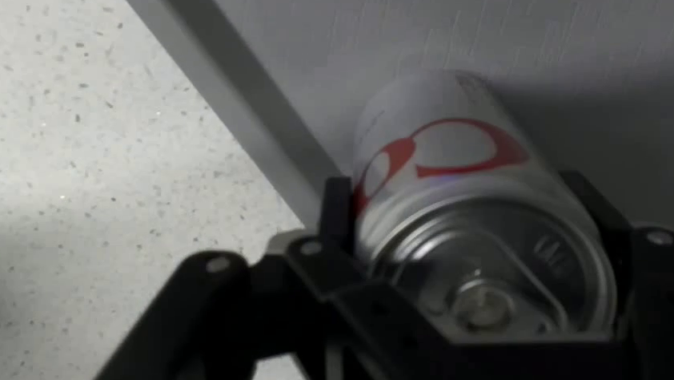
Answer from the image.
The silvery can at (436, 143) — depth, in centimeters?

Roughly 14.9 centimeters.

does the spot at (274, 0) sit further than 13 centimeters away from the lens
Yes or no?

Yes.

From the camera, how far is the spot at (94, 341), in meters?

Roughly 0.273 meters.

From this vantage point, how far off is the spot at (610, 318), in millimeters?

Roughly 134 millimeters.

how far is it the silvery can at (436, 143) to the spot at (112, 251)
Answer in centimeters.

Roughly 16.3 centimeters.

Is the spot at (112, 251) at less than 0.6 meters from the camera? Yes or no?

Yes.

